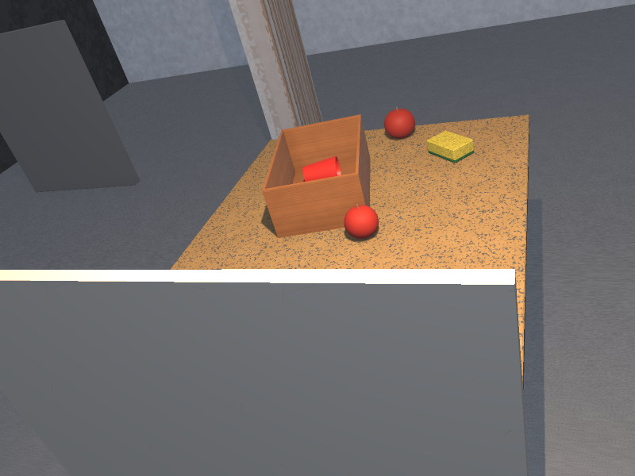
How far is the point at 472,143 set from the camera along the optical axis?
130.5 centimetres

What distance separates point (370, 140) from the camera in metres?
1.516

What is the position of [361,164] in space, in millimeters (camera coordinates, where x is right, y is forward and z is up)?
(94, 1204, 156)

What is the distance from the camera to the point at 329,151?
55.91 inches

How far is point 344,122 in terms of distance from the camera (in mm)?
1372

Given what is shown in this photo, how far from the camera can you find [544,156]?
2.515m

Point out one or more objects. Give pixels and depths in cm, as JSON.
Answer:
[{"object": "sponge", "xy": [450, 146], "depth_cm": 130.1}, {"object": "cup", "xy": [322, 169], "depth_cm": 130.7}]

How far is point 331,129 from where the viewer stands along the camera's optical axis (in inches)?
54.55

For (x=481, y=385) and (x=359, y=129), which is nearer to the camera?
(x=481, y=385)

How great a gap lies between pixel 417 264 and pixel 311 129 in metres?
0.515

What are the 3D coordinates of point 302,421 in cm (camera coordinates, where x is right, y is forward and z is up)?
(-1.7, 66.6, -21.6)

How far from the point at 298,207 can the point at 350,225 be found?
5.06 inches

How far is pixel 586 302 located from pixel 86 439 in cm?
148.2

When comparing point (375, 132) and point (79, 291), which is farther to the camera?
point (375, 132)

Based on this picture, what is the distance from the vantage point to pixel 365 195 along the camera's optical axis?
3.894 feet

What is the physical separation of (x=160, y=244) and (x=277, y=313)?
7.376ft

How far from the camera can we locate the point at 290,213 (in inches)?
46.55

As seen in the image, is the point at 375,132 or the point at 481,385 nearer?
the point at 481,385
